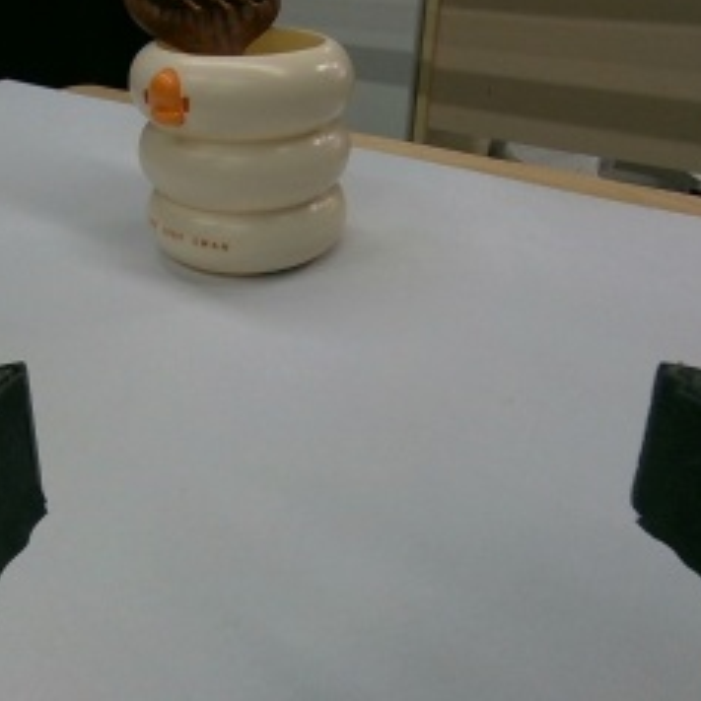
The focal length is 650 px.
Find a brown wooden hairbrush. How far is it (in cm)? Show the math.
Position in the image: (205, 22)
Endpoints: (137, 23), (270, 23)
Span in the image = 270 - 137 = 133 px
Real span ~ 6.1 cm
Distance = focal length * real span / span in the image = 650 * 6.1 / 133 = 29.8 cm
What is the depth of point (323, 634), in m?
0.16
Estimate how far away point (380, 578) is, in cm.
17.6
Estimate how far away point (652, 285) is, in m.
0.30
